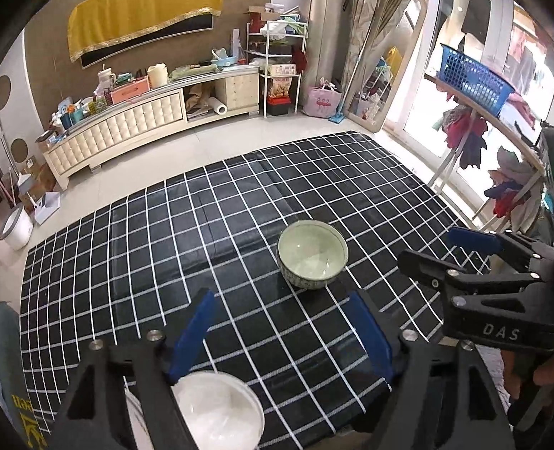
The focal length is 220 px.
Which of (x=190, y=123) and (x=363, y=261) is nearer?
(x=363, y=261)

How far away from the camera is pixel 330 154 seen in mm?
562

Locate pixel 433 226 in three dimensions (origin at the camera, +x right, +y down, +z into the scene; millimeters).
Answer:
(368, 1, 422)

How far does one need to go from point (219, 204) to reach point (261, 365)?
0.30 m

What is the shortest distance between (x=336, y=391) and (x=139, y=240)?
0.42 metres

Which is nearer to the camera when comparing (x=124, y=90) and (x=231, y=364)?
(x=231, y=364)

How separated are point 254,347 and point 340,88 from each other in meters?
2.03

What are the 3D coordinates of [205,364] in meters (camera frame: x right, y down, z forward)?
(-0.099, 0.191, 0.244)

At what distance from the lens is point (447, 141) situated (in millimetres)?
608

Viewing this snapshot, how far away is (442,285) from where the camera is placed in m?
0.09

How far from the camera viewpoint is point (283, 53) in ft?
4.11

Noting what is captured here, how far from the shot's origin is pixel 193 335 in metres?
0.09

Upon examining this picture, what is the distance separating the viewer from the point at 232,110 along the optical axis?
4.995ft

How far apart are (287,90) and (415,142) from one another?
1.16 metres

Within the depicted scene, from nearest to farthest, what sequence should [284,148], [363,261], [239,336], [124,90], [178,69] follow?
[239,336] → [363,261] → [284,148] → [124,90] → [178,69]

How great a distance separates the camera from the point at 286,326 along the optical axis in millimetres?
288

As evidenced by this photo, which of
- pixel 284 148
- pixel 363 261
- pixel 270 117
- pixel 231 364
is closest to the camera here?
pixel 231 364

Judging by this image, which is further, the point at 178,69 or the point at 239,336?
the point at 178,69

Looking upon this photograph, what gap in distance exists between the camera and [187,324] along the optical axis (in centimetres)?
8.2

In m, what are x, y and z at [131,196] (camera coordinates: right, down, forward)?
(-0.345, -0.071, 0.436)

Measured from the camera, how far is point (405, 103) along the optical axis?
140.6 centimetres

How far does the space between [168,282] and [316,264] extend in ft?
0.80

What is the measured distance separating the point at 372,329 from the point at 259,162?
48.6cm
